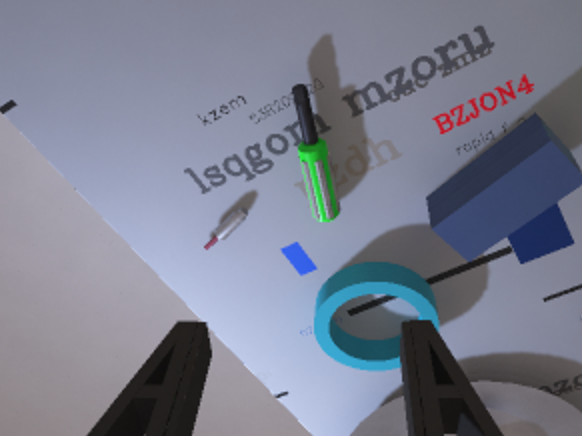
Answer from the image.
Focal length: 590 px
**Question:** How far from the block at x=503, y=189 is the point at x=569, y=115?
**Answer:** 6.9 centimeters.

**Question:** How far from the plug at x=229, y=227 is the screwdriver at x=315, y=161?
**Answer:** 9.1 centimeters.

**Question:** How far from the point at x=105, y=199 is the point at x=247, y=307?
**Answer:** 14.3 centimeters.

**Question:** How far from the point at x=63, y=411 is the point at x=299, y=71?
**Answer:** 211.0 centimeters.

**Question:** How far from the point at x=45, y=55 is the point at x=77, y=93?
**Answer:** 2.9 centimeters.

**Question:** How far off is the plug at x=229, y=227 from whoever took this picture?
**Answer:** 44.3 centimeters.

